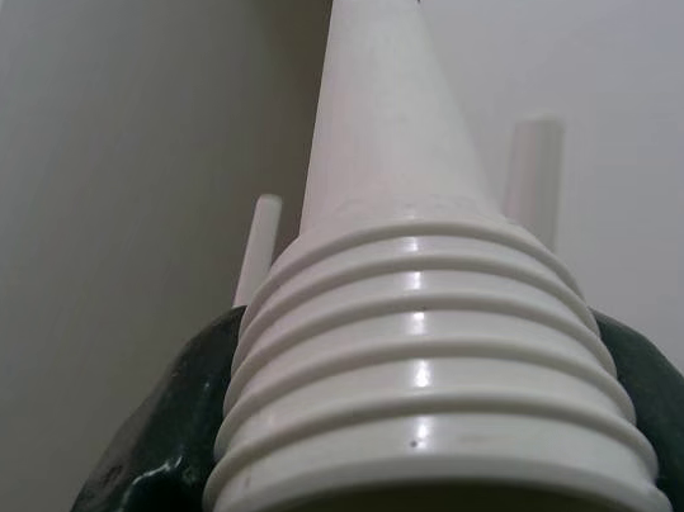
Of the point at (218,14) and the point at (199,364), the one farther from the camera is the point at (218,14).
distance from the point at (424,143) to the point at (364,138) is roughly 9 mm
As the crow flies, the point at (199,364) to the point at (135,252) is 832 mm.
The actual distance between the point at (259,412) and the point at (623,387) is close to 46 mm.
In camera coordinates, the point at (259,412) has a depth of 56 mm.
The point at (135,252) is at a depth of 838 mm.
